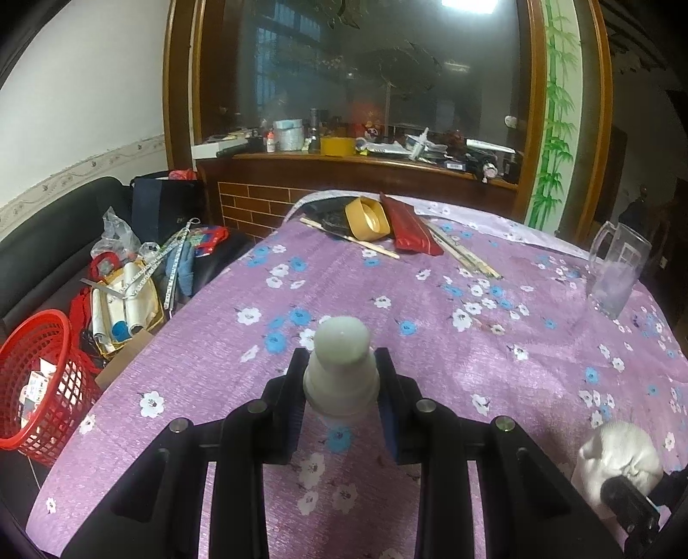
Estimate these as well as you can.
farther from camera: the point at 403,402 or the point at 495,242?
=> the point at 495,242
How far into the scene is the point at 463,238, counting from the camera? I need it in cm.
=> 45.3 centimetres or so.
Ranking the point at 305,505 and the point at 453,242 by distance from the camera, which comes out farther?
=> I'd go with the point at 453,242.
The point at 283,367 from the point at 305,505, distance? I need it in cm.
=> 12.0 centimetres or so.
The point at 345,86: more than 39 centimetres from the lens or not?
=> yes
What's the distance from my viewpoint to the point at 283,367? I need it in cm.
=> The point at 283,367 sits about 21.7 centimetres away.
